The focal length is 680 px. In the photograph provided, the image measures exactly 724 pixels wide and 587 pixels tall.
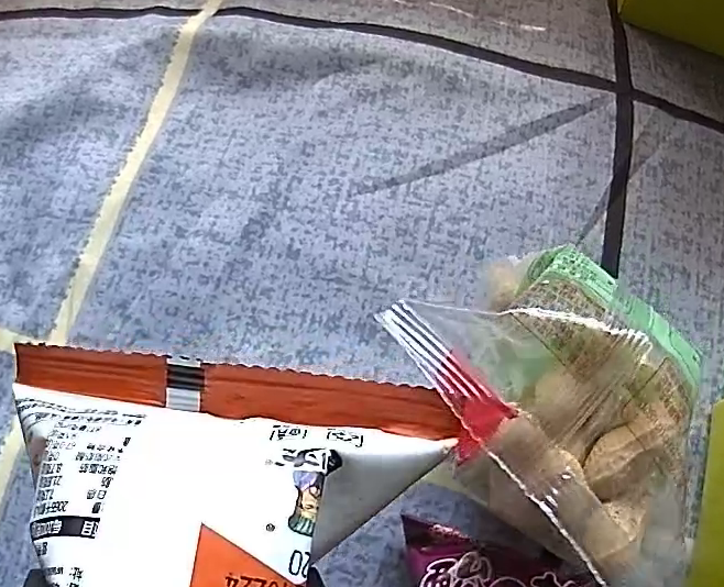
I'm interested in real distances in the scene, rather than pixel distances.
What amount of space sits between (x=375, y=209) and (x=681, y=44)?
0.556 ft

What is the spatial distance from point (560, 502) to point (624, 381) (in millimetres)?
25

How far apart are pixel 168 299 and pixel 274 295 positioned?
3.4cm

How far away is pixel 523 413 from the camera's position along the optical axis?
0.12 meters

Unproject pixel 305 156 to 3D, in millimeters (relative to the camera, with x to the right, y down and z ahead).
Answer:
(-18, -48, 233)

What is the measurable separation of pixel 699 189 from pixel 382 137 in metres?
0.12

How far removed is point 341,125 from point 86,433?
162 millimetres

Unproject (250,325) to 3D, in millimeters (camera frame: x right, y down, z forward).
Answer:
(-35, 10, 209)

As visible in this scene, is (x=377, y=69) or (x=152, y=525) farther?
(x=377, y=69)

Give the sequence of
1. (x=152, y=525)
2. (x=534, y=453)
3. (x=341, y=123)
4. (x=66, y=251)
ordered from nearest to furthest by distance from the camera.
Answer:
1. (x=152, y=525)
2. (x=534, y=453)
3. (x=66, y=251)
4. (x=341, y=123)

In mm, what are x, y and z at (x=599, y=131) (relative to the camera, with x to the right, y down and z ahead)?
(90, -61, 238)

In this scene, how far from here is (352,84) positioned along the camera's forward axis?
246 millimetres

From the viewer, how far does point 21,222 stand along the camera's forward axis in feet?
0.74

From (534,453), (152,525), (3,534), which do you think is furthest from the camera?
(3,534)

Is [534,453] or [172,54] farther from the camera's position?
[172,54]

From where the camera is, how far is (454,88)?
0.24m

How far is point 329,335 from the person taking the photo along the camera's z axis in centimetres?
20.7

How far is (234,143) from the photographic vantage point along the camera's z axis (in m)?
0.24

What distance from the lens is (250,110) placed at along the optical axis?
0.24 meters

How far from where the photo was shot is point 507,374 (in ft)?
0.40

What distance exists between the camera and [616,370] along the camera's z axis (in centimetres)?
11.5

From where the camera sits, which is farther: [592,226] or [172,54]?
[172,54]

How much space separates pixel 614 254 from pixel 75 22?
24.0 centimetres
